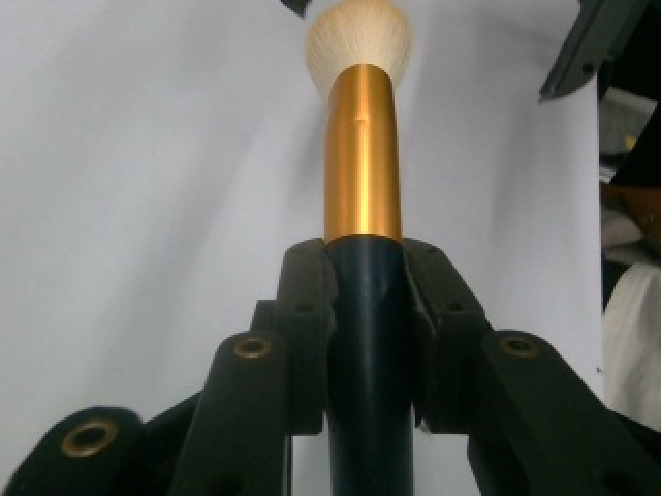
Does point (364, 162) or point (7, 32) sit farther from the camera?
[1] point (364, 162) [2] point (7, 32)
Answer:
[2]
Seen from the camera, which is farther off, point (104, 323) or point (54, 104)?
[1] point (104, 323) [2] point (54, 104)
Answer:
[2]
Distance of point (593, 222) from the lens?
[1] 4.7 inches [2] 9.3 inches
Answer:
[2]
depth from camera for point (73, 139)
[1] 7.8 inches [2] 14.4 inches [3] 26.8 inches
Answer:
[1]
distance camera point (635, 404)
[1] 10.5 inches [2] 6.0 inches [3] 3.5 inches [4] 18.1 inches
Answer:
[1]
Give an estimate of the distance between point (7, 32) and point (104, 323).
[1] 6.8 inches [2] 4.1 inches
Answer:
[1]
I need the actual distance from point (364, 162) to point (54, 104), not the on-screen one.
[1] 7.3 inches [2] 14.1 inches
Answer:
[1]
